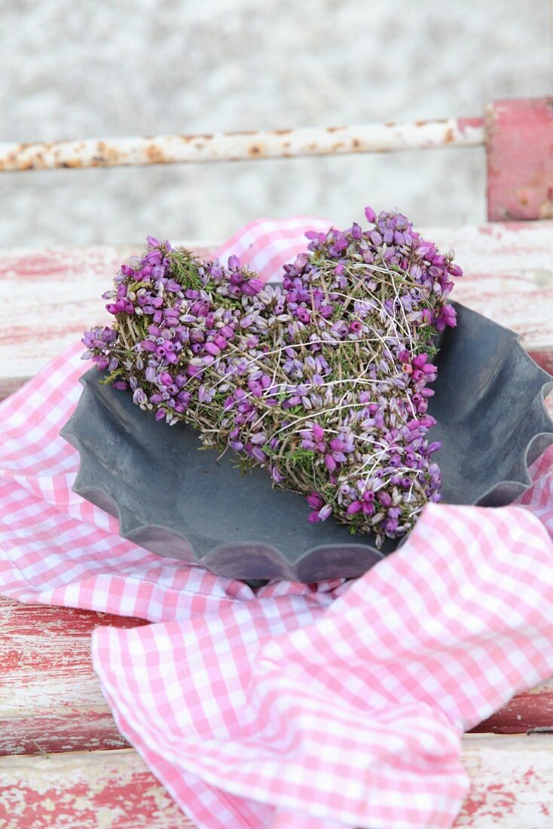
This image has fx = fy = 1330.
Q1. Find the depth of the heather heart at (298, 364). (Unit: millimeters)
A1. 587 mm

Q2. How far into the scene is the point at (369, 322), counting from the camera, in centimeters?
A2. 60.2 cm

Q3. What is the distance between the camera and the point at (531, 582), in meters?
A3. 0.542 m

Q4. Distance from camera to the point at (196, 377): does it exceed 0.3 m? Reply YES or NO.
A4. YES

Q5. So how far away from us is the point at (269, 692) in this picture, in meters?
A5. 0.524 m

